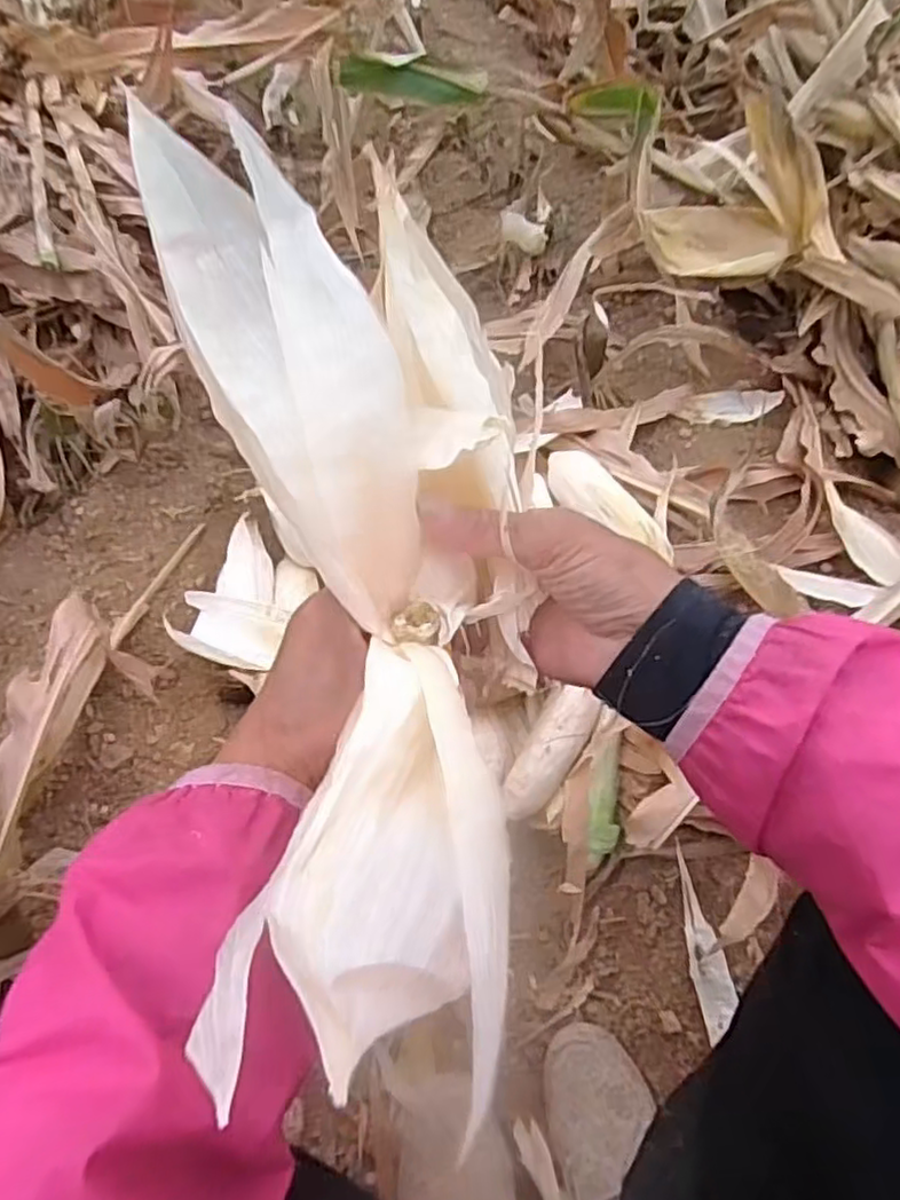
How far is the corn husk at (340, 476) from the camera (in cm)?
25.9
